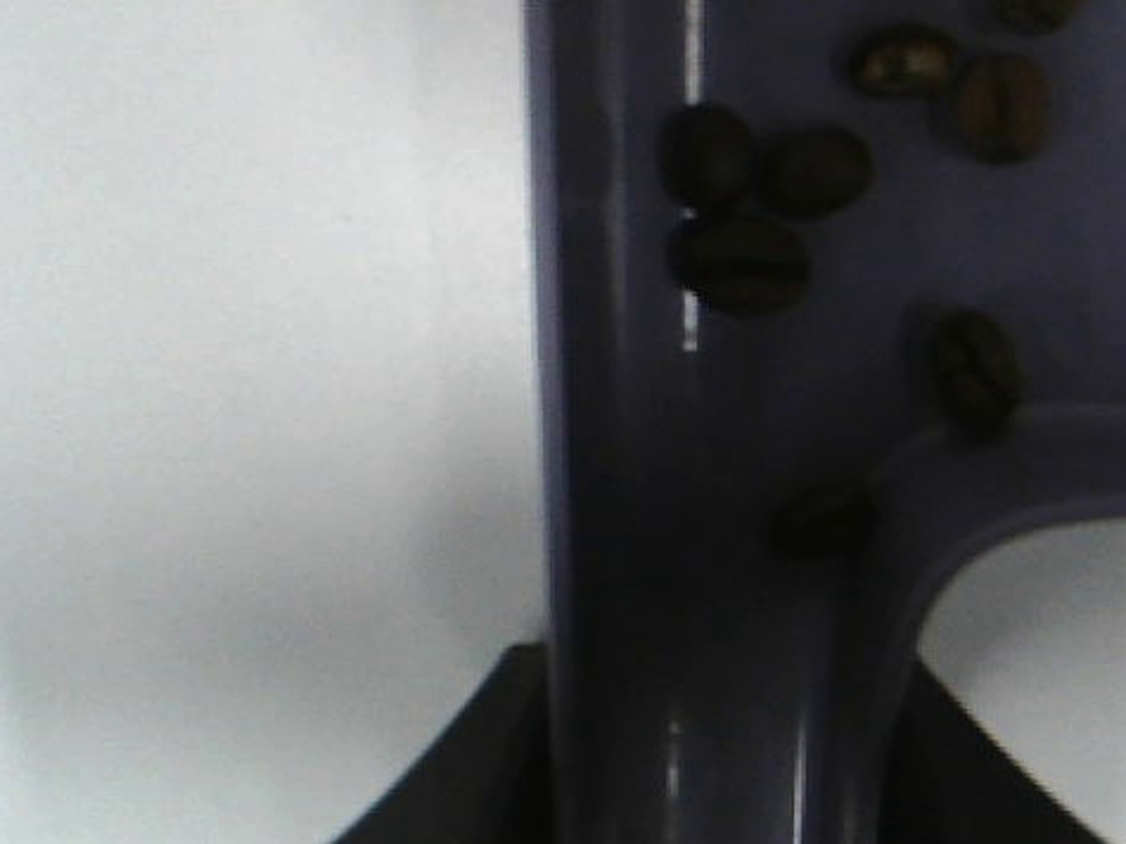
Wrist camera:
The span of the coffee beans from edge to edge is 0.01 m.
